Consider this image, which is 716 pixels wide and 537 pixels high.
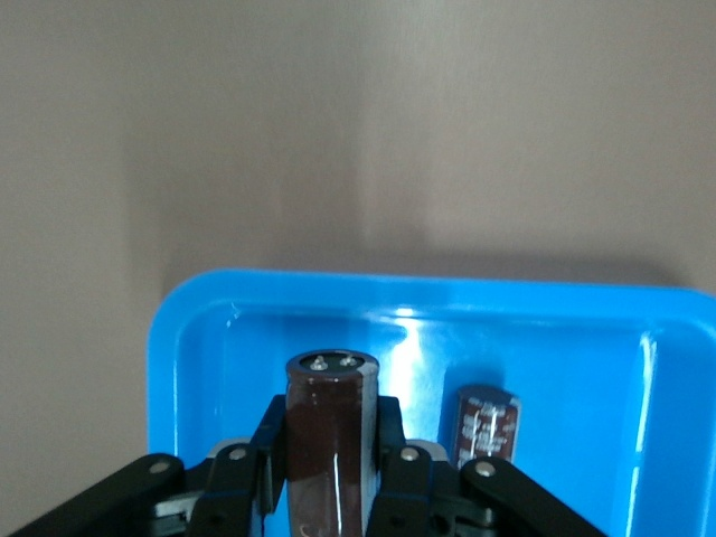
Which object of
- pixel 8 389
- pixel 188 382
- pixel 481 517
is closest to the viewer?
pixel 481 517

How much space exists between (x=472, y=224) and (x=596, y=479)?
0.486 ft

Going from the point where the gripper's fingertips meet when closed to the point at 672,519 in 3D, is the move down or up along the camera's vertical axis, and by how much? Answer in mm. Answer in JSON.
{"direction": "down", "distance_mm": 58}

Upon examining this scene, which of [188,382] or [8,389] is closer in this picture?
[188,382]

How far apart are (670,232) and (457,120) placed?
0.119 m

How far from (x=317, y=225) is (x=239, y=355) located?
0.239 ft

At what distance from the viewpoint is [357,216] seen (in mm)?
205

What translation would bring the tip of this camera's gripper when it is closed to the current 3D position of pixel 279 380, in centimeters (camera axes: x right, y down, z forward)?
(-3.0, -1.0, 4.7)

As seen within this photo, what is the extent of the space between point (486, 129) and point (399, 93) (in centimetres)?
4.4

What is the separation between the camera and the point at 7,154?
0.197 m

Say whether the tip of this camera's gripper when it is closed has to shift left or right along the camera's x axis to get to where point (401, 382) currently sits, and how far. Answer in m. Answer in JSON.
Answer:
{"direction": "right", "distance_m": 0.030}

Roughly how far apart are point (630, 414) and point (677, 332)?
0.165ft

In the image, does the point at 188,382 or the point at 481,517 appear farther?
the point at 188,382

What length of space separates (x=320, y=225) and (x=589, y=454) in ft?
0.588

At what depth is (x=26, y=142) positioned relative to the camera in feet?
0.646

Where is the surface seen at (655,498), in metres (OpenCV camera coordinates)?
(0.148, 0.114, 0.217)

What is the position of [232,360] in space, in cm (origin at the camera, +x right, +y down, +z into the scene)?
(-6.3, 4.2, 20.9)

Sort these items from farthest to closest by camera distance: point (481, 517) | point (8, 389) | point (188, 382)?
1. point (8, 389)
2. point (188, 382)
3. point (481, 517)

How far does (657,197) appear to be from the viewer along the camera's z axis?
0.683 feet

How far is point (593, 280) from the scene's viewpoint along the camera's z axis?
0.212 meters

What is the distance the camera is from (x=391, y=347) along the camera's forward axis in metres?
0.211

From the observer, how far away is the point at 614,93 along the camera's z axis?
0.662ft

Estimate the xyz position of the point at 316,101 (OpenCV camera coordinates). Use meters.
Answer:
(-0.021, -0.079, 0.198)

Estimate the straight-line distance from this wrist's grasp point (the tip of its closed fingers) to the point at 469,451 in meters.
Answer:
0.065

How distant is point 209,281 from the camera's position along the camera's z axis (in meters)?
0.174

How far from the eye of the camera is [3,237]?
0.202m
